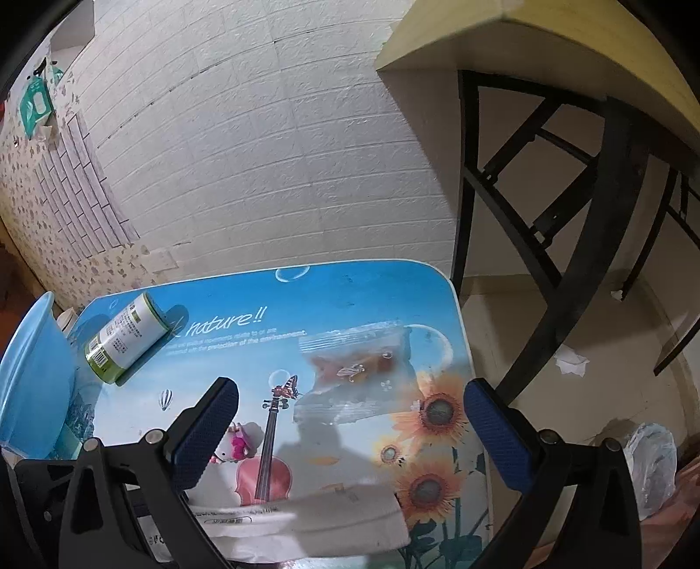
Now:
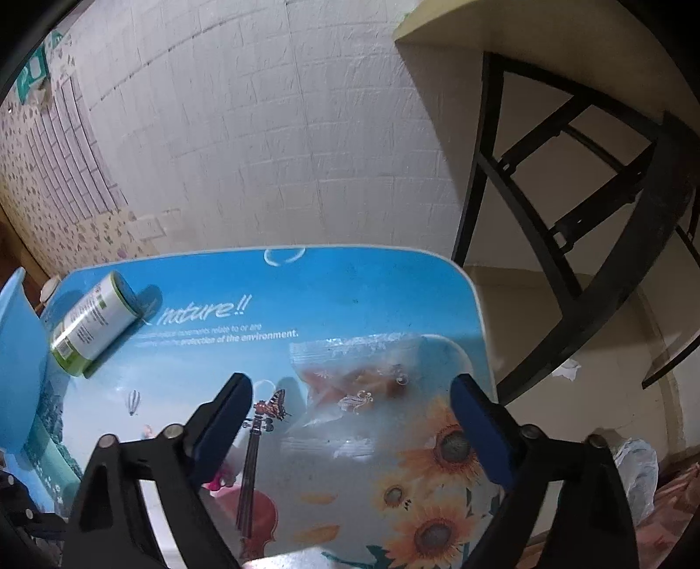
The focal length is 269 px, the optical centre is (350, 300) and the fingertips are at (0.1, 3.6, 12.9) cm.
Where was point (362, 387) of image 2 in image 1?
[356, 362]
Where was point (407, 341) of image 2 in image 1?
[392, 328]
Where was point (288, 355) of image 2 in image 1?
[298, 347]
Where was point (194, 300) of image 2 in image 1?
[218, 314]
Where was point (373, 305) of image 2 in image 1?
[366, 304]
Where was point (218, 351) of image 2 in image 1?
[240, 351]
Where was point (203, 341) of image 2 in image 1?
[227, 345]
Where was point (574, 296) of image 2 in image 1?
[554, 285]
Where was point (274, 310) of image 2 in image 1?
[286, 316]
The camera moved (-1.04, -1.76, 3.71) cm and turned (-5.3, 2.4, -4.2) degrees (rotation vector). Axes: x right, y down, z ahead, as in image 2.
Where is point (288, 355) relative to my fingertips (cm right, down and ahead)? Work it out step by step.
Match in image 1: (298, 347)
Lens distortion: small
With the camera's turn undone = (298, 347) rotated by (5.3, -2.4, 4.2) degrees = (284, 318)
Shift in y = 318 - 355 = -37 px
Pixels from centre = 318 - 300 = 18 px
Depth = (focal length * move down - pixels from centre * move ahead) / shift = (269 * (-1.76) - 18 * 3.71) / (-37) = (-473.44 - 66.78) / (-37) = -540.22 / (-37) = 14.6 cm
Right of the camera ≈ -3.5 cm
Down from the camera ≈ 3.1 cm
Offset = (right, down, depth) - fingertips = (-3.5, 3.1, 14.6) - (0.1, 3.6, 12.9) = (-3.6, -0.5, 1.7) cm
If I closed now, would that point be between the fingertips? no
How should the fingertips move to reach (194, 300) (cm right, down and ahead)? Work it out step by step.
Match in image 1: (218, 314)
Lens distortion: large, but it has little effect on this depth
With the camera's turn undone = (218, 314) rotated by (5.3, -2.4, 4.2) degrees = (204, 279)
Shift in y = 279 - 300 = -21 px
Pixels from centre = 279 - 300 = -21 px
Depth = (focal length * move down - pixels from centre * move ahead) / shift = (269 * (-1.76) - (-21) * 3.71) / (-21) = (-473.44 - (-77.91)) / (-21) = -395.53 / (-21) = 18.8 cm
Right of the camera ≈ -12.4 cm
Down from the camera ≈ 0.0 cm
Offset = (right, down, depth) - fingertips = (-12.4, 0.0, 18.8) - (0.1, 3.6, 12.9) = (-12.5, -3.6, 5.9) cm
If I closed now, would that point be between the fingertips? no
